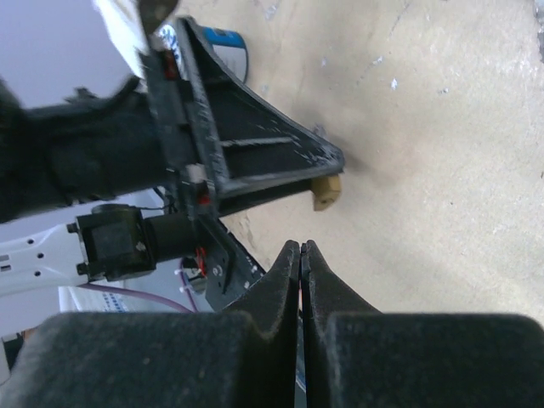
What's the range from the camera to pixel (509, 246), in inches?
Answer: 7.7 in
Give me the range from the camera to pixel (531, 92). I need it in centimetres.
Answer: 17.6 cm
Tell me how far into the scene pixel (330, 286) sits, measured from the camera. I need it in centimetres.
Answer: 9.4 cm
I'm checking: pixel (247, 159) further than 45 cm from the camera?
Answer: no
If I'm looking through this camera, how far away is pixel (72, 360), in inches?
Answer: 1.3 in
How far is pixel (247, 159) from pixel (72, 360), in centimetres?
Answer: 17.9 cm
